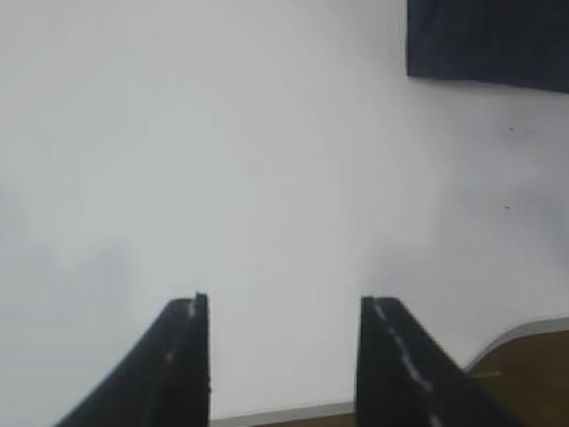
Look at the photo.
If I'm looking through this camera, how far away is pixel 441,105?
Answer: Somewhere near 16.8 inches.
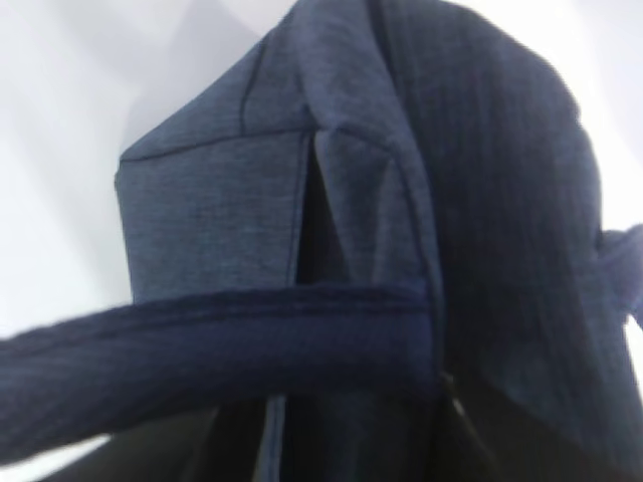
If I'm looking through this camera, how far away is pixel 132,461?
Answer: Somewhere near 2.5 inches.
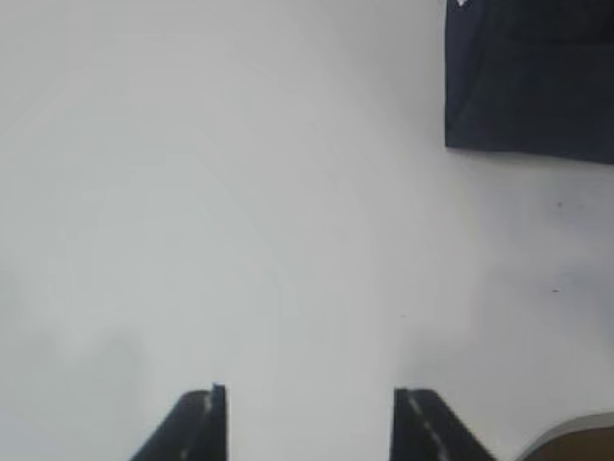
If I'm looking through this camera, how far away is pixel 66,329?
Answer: Somewhere near 15.1 inches.
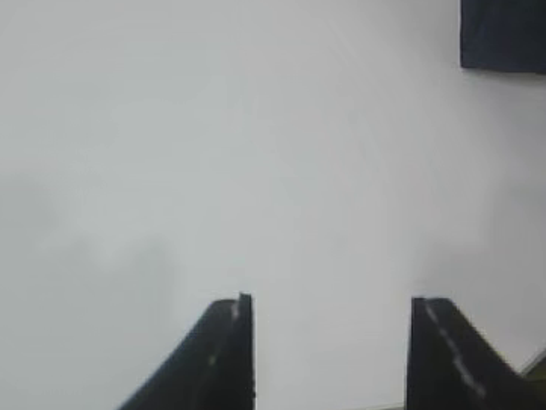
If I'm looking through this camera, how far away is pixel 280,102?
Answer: Somewhere near 17.0 inches.
